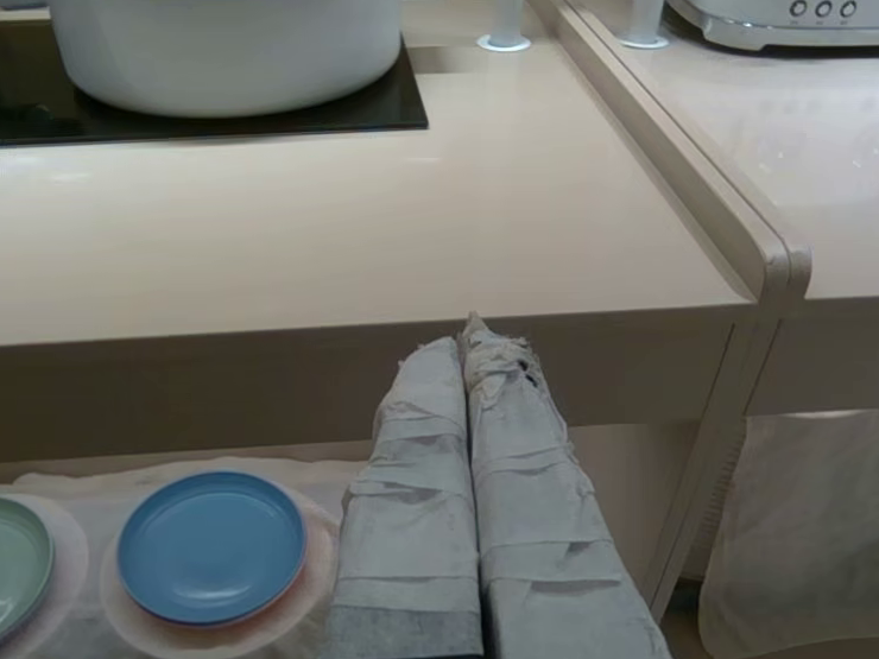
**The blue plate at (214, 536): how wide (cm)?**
roughly 19.3cm

